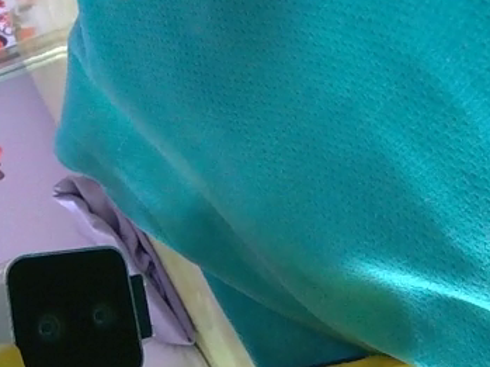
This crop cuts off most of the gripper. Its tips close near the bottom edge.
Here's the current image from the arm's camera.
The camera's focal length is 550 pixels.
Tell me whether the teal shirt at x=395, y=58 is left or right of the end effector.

right

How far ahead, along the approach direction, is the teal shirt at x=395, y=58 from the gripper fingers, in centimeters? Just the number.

1.2

